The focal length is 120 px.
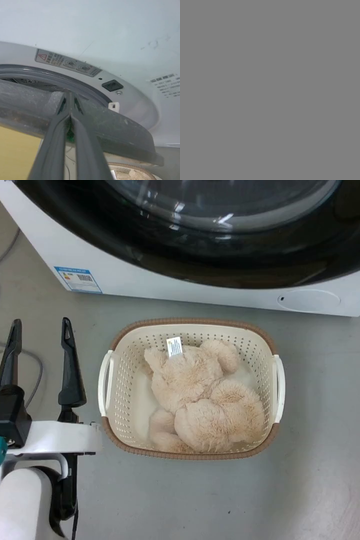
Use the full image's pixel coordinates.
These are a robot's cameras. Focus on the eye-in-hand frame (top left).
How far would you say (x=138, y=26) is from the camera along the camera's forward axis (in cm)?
8.3

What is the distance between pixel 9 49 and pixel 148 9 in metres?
0.140

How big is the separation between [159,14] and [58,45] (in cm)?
7.0

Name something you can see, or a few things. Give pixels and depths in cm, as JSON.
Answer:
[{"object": "washer", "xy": [133, 37], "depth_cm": 9.1}]

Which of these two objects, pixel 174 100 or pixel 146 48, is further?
pixel 174 100

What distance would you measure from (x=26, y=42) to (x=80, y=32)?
48 millimetres

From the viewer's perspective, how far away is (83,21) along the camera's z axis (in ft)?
0.266

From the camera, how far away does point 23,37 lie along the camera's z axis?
0.306 feet

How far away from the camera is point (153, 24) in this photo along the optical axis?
82 millimetres

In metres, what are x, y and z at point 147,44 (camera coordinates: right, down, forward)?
(0.041, -0.033, 0.096)

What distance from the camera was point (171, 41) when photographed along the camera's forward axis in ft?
0.302

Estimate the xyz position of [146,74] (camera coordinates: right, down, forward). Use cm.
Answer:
(5.3, -1.5, 12.7)

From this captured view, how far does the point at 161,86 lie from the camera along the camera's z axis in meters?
0.144

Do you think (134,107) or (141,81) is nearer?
(141,81)

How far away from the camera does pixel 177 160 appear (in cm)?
48.3

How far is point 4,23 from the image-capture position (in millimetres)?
83

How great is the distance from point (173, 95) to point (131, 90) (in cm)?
5.0

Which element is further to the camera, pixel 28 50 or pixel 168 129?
pixel 168 129
